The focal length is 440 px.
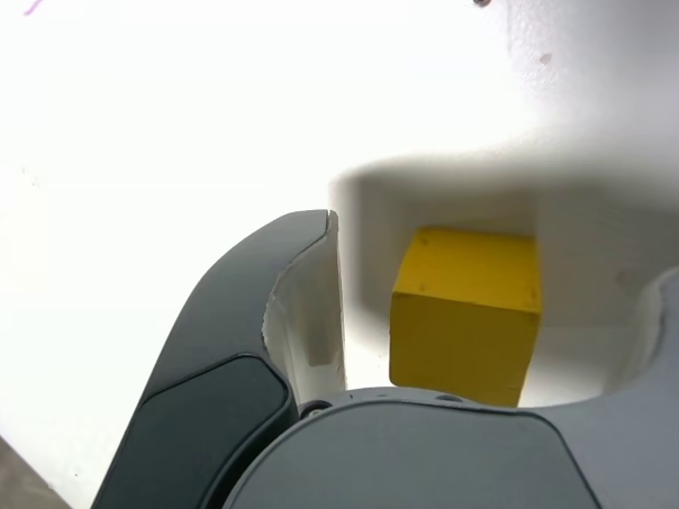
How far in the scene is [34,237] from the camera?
0.772 feet

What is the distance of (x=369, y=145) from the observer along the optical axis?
0.468 ft

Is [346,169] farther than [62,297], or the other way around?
[62,297]

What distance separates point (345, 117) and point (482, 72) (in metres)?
0.043

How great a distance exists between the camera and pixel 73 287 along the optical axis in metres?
0.247

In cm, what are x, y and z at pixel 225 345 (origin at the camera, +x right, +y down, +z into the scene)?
(-2.0, 1.6, 7.6)

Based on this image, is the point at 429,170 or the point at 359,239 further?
the point at 359,239

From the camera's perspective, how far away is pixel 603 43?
0.355ft

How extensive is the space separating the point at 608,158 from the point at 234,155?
121 millimetres

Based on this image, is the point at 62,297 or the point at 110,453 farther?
the point at 110,453

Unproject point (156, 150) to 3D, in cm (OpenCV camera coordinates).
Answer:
(-7.3, -4.2, 17.4)

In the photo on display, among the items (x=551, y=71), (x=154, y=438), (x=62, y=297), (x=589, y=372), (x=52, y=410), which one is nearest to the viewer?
(x=154, y=438)

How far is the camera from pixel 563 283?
14.5cm

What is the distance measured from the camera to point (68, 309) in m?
0.262

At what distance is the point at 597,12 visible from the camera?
0.346 ft

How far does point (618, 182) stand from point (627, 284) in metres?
0.035

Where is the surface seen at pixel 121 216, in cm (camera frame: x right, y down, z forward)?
(-10.2, -1.8, 20.3)

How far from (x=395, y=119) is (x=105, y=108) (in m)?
0.118

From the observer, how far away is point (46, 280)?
0.254 metres

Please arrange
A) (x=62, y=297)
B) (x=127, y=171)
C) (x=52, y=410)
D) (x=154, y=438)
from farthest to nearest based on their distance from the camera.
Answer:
(x=52, y=410) > (x=62, y=297) > (x=127, y=171) > (x=154, y=438)

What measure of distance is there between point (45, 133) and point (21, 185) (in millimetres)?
42

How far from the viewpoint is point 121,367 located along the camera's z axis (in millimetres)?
279

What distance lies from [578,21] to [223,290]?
106 millimetres
